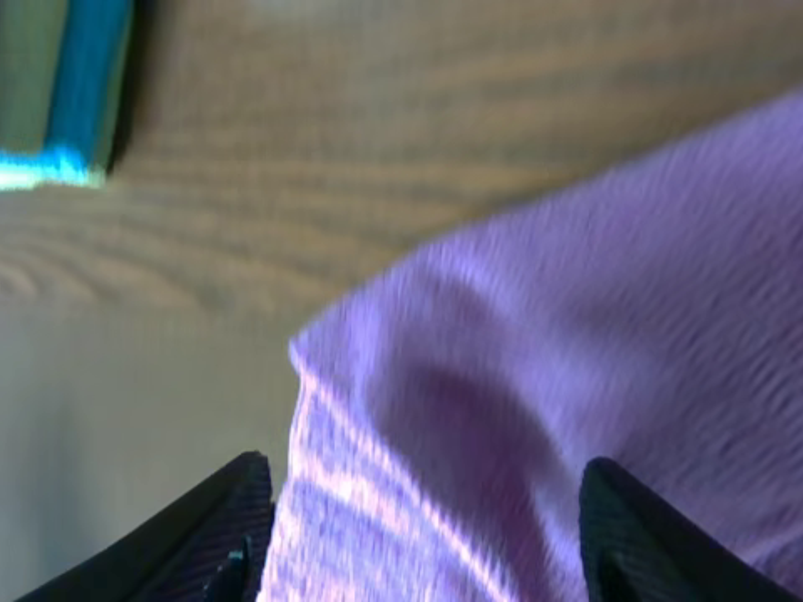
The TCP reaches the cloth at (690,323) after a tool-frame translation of 5.1cm right, 2.4cm up and 2.0cm forward.
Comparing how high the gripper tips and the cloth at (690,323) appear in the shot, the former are lower.
